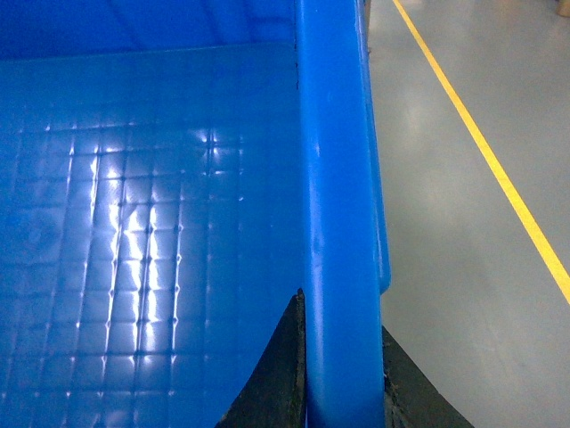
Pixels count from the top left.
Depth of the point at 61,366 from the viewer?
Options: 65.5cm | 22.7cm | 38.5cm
22.7cm
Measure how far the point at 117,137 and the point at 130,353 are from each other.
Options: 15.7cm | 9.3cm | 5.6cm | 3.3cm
15.7cm
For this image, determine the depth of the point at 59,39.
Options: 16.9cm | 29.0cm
29.0cm
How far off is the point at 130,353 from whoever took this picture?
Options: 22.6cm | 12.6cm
22.6cm
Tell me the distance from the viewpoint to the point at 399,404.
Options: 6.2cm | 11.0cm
6.2cm
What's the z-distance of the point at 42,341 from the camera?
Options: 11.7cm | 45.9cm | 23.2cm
23.2cm
